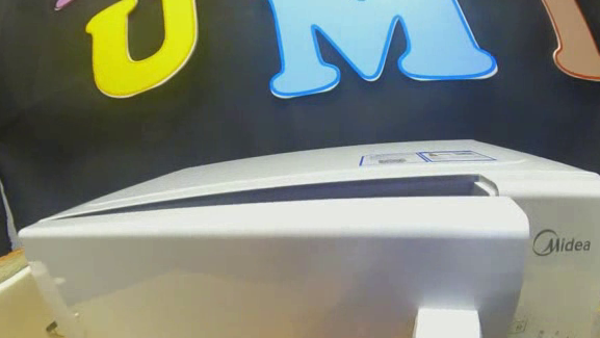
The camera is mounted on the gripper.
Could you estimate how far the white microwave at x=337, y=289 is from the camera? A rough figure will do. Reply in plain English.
It's about 11 centimetres away.
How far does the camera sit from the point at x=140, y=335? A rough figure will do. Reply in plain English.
16 centimetres or so.
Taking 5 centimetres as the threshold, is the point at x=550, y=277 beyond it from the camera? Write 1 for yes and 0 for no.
1
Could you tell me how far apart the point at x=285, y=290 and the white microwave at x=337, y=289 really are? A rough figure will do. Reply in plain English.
2 centimetres or so.
